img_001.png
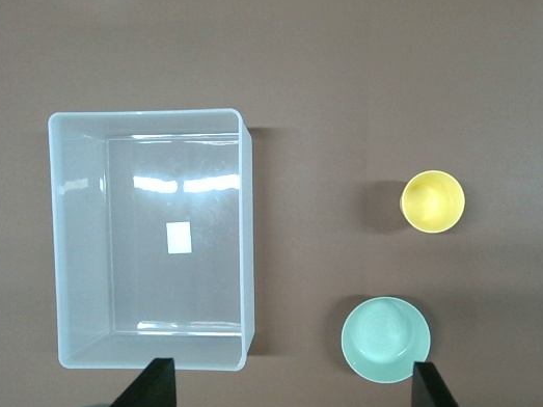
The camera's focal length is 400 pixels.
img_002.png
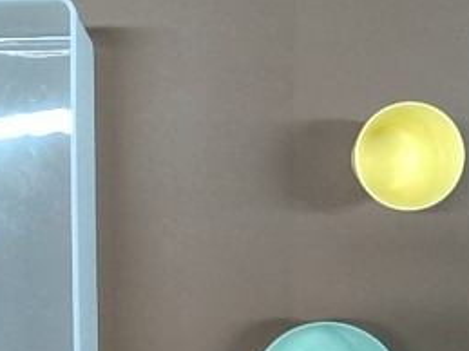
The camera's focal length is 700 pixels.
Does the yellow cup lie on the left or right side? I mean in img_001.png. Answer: right
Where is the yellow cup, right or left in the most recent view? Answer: right
